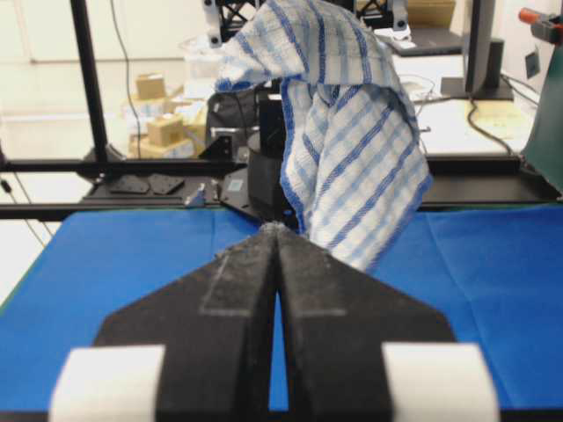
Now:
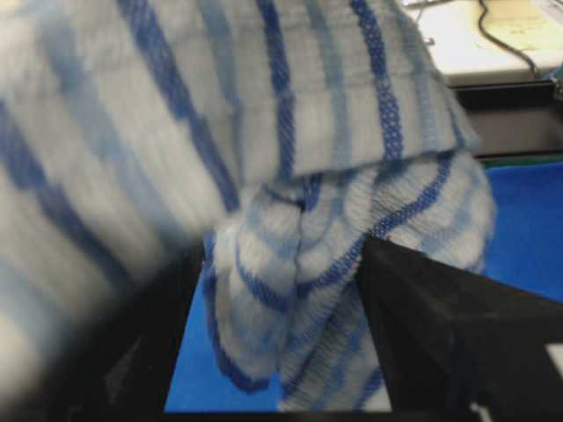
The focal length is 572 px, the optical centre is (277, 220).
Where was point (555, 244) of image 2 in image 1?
[505, 261]
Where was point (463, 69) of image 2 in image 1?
[452, 150]
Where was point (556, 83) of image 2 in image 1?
[521, 158]
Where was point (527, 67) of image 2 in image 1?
[505, 151]
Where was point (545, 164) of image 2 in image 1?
[505, 211]
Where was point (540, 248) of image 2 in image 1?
[494, 263]
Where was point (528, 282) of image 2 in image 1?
[482, 283]
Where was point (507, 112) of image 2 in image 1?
[481, 178]
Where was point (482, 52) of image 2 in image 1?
[470, 139]
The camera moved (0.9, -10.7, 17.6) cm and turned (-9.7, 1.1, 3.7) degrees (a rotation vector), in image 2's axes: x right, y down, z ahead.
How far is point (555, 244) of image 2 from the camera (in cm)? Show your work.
Same point in image 1: (505, 261)
Lens distortion: small
With the camera's turn undone = (505, 261) rotated by (9.7, -1.1, -3.7) degrees = (492, 150)
Disparity in y = 150 - 244 = -94 px
Pixels from centre = 150 - 220 = -70 px
Depth = (focal length × move down - pixels from centre × move ahead) / disparity = (572 × (-10.7) - (-70) × 17.6) / (-94) = (-6120.4 - (-1232)) / (-94) = -4888.4 / (-94) = 52.0 cm
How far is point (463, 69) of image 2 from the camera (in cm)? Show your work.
Same point in image 1: (452, 150)
Lens distortion: small
With the camera's turn undone = (452, 150) rotated by (9.7, -1.1, -3.7) degrees = (438, 38)
Disparity in y = 38 - 69 = -31 px
Pixels from centre = 38 - 220 = -182 px
Depth = (focal length × move down - pixels from centre × move ahead) / disparity = (572 × (-10.7) - (-182) × 17.6) / (-31) = (-6120.4 - (-3203.2)) / (-31) = -2917.2 / (-31) = 94.1 cm
